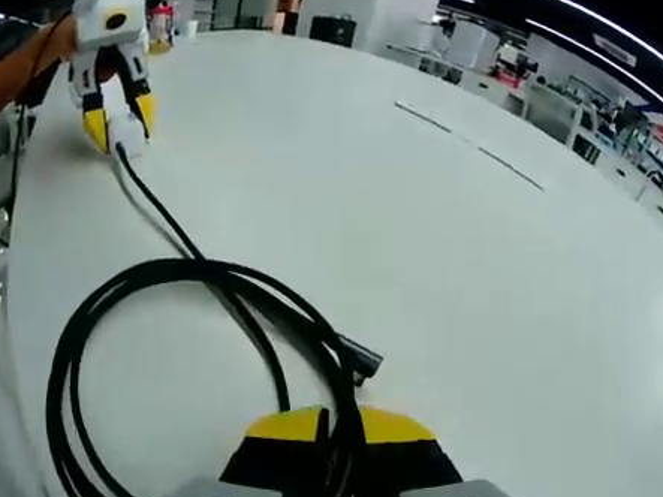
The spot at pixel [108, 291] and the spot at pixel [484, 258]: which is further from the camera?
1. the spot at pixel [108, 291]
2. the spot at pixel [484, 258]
2

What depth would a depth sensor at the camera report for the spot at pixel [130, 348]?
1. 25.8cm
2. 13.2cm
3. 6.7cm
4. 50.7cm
2

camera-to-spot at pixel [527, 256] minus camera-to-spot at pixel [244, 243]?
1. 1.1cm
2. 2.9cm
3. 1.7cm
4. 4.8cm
4

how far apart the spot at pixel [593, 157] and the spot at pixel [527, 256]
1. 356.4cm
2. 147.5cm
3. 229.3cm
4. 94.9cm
3

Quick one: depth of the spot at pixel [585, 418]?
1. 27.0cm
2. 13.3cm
2

